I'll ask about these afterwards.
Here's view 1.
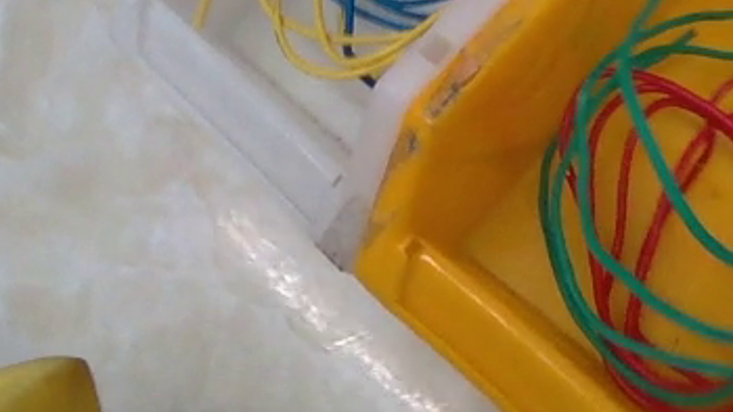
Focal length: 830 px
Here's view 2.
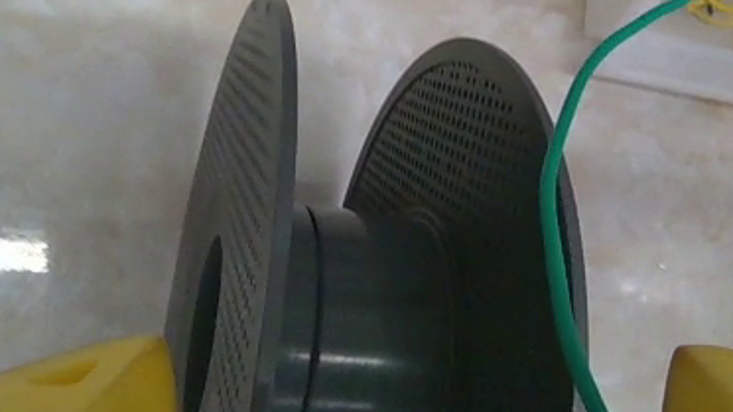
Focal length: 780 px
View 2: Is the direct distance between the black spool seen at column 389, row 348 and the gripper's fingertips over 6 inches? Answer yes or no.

no

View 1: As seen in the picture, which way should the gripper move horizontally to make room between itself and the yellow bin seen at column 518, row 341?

left

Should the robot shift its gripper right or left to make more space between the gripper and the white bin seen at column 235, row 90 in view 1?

right

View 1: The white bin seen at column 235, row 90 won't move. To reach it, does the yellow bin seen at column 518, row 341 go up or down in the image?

up

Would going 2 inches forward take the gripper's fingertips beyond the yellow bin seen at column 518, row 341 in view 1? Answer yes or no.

no

